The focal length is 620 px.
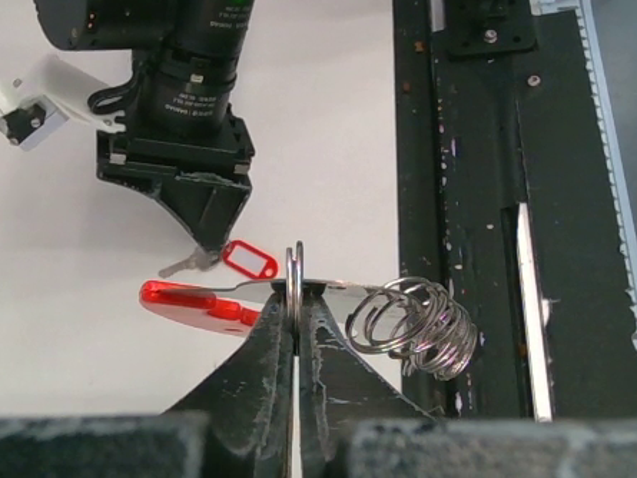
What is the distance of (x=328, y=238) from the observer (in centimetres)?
47.2

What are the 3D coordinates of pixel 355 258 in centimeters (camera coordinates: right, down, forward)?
(2.7, 1.4, 46.2)

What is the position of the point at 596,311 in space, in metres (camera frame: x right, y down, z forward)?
(0.184, 0.048, 0.411)

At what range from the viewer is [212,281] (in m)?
0.473

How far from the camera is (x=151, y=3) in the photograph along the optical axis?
301 millimetres

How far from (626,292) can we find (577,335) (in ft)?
0.147

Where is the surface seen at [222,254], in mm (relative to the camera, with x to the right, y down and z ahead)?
(-75, 12, 478)

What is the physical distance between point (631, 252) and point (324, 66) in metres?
0.287

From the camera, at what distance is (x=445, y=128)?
0.487 m

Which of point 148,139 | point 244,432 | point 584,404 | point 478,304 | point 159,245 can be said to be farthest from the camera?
point 159,245

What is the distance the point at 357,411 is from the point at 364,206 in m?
0.400

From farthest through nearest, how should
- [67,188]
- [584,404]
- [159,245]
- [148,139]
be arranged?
[67,188] → [159,245] → [584,404] → [148,139]

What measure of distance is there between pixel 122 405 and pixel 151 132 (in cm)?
20.6

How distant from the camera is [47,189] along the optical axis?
1.760 ft

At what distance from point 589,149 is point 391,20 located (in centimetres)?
20.6

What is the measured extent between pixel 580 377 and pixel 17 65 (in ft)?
1.885

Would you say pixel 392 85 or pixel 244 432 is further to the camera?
pixel 392 85

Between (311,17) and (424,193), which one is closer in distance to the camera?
(424,193)

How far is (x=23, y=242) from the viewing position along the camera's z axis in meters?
0.519

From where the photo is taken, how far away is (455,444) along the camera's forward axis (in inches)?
1.32

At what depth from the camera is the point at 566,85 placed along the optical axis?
48.2 centimetres

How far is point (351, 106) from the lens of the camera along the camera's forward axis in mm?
517

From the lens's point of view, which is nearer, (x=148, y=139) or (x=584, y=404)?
(x=148, y=139)
